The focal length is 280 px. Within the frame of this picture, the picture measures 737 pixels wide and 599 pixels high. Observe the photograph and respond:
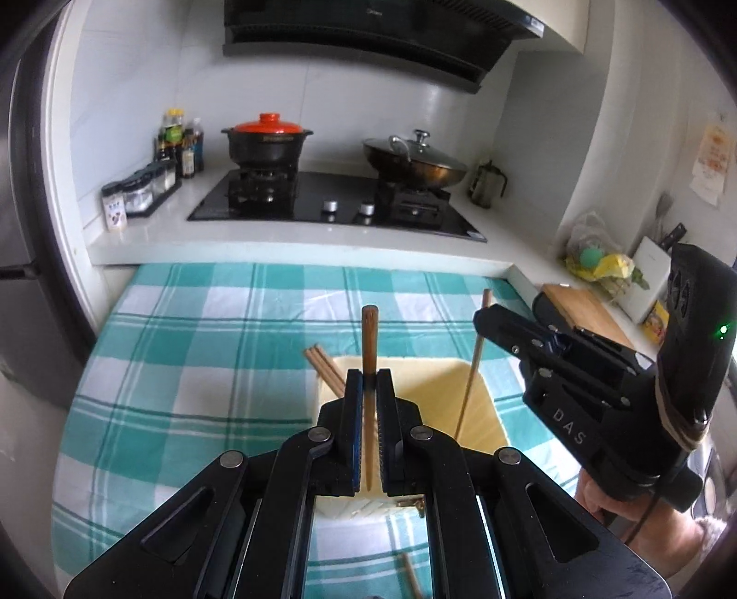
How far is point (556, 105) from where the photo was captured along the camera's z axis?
0.610m

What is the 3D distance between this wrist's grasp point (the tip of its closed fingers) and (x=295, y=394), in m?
0.247

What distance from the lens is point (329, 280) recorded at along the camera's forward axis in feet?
1.744

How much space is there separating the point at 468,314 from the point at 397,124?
2.536 ft

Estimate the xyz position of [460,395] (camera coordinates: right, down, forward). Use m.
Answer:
(0.098, 0.094, 0.276)

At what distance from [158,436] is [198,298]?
25.6cm

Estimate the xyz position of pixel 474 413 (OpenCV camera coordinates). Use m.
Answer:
(0.106, 0.106, 0.252)

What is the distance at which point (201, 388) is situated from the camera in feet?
1.038

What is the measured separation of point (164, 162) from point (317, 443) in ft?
2.898

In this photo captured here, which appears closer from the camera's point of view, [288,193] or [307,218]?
[307,218]

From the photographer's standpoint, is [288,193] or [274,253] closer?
[274,253]

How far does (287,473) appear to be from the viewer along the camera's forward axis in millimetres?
60

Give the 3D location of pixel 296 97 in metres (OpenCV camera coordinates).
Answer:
(-0.238, -0.714, 0.770)

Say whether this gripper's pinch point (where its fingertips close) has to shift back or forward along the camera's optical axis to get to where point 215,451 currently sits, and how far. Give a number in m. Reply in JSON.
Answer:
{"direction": "forward", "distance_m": 0.129}

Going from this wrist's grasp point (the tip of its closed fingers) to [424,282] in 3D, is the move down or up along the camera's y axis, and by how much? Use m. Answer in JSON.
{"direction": "up", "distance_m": 0.083}

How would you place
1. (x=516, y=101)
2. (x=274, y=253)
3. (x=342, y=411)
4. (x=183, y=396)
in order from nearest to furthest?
(x=342, y=411) < (x=183, y=396) < (x=274, y=253) < (x=516, y=101)

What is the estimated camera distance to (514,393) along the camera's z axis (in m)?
0.406

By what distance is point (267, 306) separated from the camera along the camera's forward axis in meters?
0.455

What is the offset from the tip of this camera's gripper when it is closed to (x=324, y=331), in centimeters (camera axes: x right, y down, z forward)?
(-6.4, 0.7, 30.9)

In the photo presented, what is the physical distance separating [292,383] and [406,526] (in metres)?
0.230

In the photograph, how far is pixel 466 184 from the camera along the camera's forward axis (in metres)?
1.070

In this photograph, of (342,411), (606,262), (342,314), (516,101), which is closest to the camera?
(342,411)

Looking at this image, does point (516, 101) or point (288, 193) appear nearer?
point (288, 193)

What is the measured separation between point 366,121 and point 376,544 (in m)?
1.118

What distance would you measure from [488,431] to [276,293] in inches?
15.65

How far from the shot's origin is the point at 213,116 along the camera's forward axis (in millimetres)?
732

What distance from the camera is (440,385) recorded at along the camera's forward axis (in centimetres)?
28.4
